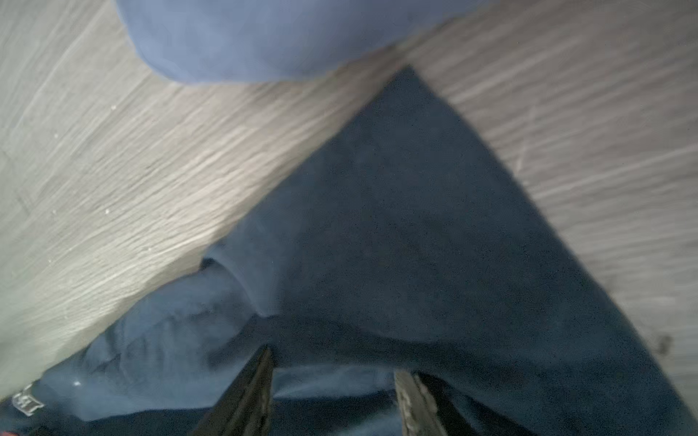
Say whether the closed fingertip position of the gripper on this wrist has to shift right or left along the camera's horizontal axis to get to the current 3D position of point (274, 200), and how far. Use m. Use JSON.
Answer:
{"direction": "left", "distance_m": 0.023}

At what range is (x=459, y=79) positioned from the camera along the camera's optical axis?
0.067 m

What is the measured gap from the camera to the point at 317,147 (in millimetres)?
85

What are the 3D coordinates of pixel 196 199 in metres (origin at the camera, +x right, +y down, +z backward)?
(-0.064, -0.008, -0.112)

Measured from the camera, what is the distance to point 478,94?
0.217ft

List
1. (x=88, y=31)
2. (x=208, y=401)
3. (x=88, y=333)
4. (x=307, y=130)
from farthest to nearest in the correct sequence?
(x=88, y=333), (x=208, y=401), (x=88, y=31), (x=307, y=130)

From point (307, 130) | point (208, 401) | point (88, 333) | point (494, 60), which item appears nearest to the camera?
point (494, 60)

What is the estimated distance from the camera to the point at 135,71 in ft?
0.338

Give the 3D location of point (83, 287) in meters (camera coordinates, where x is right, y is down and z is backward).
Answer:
(-0.180, 0.046, -0.173)

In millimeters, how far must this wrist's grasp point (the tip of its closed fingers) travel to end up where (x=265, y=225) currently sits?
55

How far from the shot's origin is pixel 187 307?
4.89 inches

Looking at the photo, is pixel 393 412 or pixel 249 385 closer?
pixel 249 385

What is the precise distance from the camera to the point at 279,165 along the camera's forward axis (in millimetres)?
92

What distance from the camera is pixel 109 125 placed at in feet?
0.387

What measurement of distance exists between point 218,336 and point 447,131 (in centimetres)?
12.6

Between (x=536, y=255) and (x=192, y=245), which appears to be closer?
(x=536, y=255)

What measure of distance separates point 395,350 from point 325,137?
0.075 meters

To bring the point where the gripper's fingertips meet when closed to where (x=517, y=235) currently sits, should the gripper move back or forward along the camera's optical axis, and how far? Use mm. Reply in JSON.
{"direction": "back", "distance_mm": 23}

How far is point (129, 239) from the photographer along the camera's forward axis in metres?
0.137

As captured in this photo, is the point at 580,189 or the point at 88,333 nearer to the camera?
the point at 580,189

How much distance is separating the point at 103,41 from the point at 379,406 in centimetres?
18.8

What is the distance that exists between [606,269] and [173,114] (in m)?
0.157

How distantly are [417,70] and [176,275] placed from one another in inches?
5.67

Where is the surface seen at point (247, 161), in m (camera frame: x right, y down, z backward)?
(-0.035, -0.021, -0.097)

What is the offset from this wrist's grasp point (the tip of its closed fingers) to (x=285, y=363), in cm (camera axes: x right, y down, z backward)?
(-1.9, 0.4, -0.3)

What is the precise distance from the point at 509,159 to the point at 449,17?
0.038 meters

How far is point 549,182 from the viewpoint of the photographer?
0.066 meters
